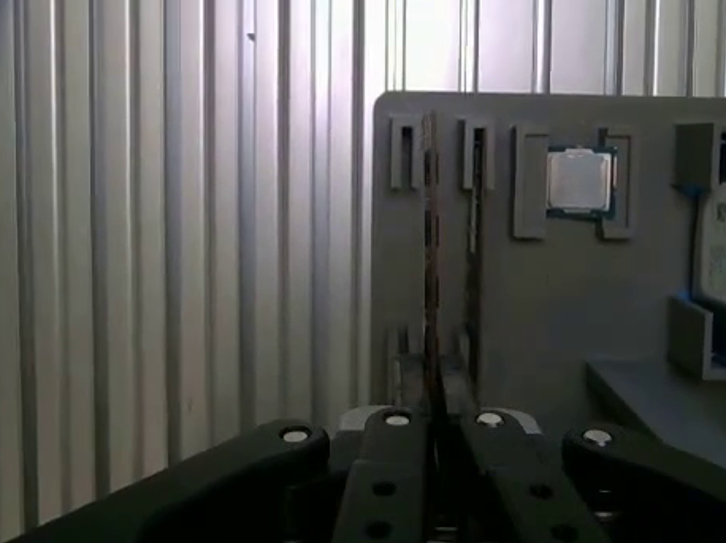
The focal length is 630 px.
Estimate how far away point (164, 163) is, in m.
0.335
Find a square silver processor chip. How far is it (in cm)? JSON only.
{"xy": [579, 173], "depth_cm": 32.1}
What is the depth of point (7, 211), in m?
0.334
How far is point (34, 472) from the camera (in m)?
0.344
